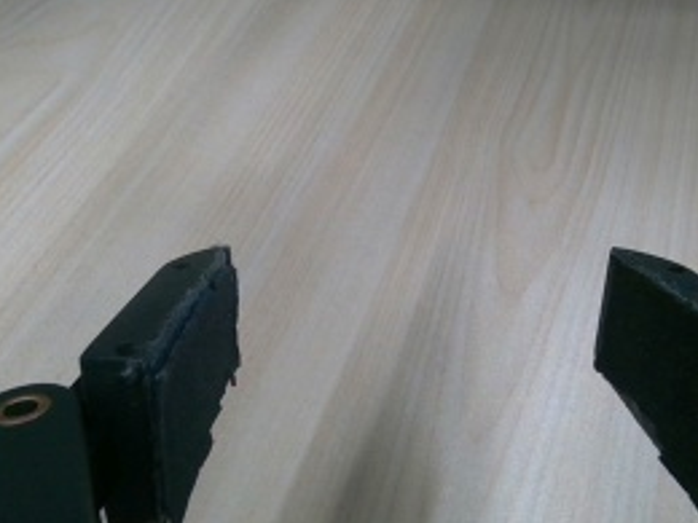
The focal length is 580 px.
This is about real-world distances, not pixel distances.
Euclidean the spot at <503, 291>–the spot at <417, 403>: 45 mm.
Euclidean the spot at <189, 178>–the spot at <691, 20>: 230 mm.
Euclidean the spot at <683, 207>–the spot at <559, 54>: 80 mm.
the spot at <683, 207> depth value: 195 mm.
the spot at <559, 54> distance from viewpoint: 230 mm.
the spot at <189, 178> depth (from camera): 182 mm.
